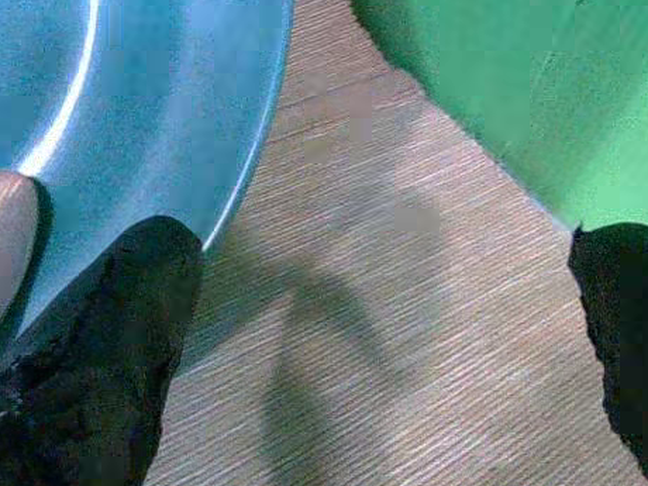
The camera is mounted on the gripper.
Need the closer of the surface at (448, 457) and the surface at (441, 169) to the camera.
The surface at (448, 457).

What's the depth to the surface at (503, 312)?
Approximately 5.8 inches.

How far away does the surface at (286, 327) sit from the point where this was shot?
Approximately 5.5 inches.

Looking at this photo, what's the depth of the surface at (547, 461)?
Approximately 4.9 inches.

How much distance separates the camera from the surface at (647, 145)?
Approximately 5.7 inches.

Would you say the surface at (438, 317) sits under 10 inches away from the camera? Return a boolean.
True

Judging from the image, how far is the surface at (438, 317) from the surface at (286, 327)?
Approximately 1.5 inches.

